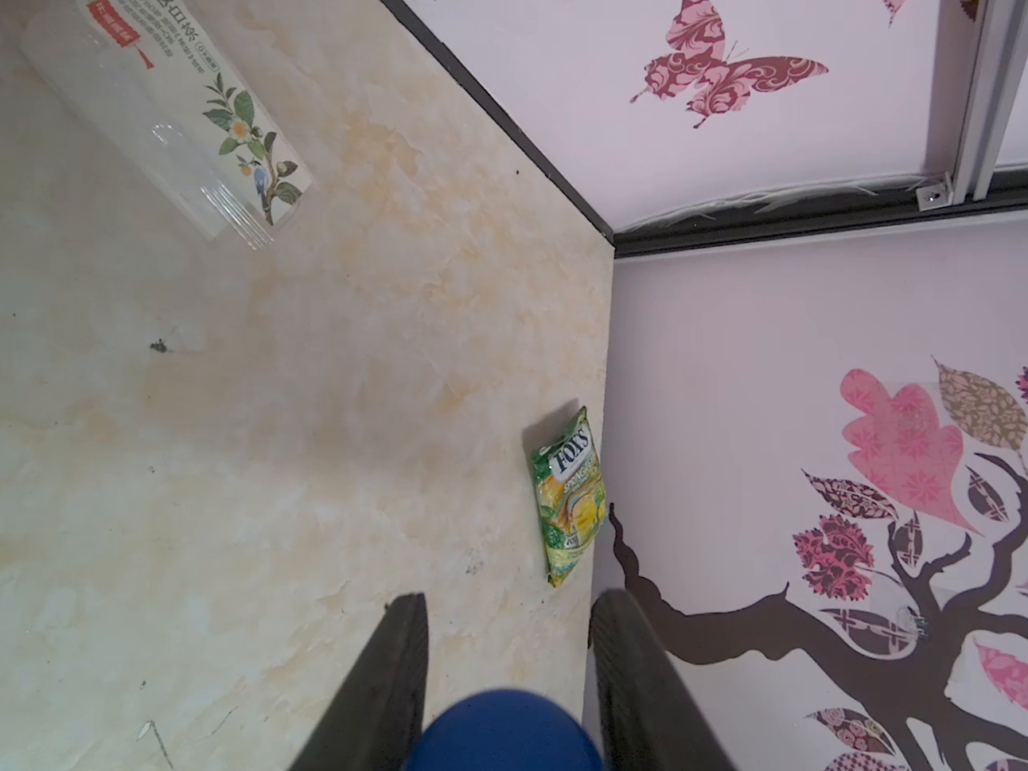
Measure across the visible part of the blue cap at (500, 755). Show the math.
Real span ≈ 2.7 cm
Opposite edges: (410, 755), (600, 755)
Span in pixels = 600 - 410 = 190 px
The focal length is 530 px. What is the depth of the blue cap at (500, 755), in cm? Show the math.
Depth = focal length * real span / span in pixels = 530 * 2.7 / 190 = 7.5 cm
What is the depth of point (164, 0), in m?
0.24
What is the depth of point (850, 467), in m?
0.63
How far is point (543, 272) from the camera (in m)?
0.63
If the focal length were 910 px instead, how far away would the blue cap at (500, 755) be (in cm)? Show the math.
Depth = focal length * real span / span in pixels = 910 * 2.7 / 190 = 12.9 cm
